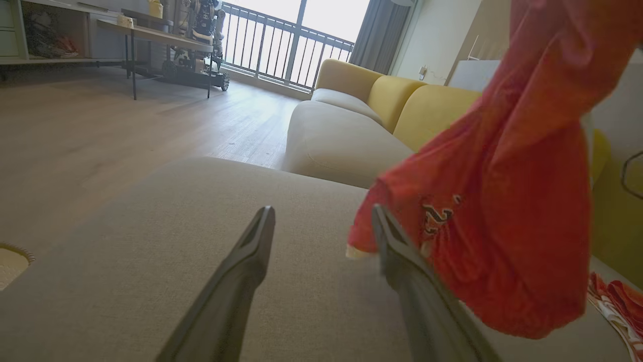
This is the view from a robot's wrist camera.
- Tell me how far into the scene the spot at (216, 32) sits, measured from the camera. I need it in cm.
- About 244.6 centimeters.
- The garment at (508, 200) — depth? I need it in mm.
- About 181 millimeters.
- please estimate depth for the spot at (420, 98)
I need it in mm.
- About 1429 millimeters.
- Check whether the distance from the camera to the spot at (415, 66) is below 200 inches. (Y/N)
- Y.
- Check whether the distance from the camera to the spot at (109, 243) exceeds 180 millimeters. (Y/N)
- Y.
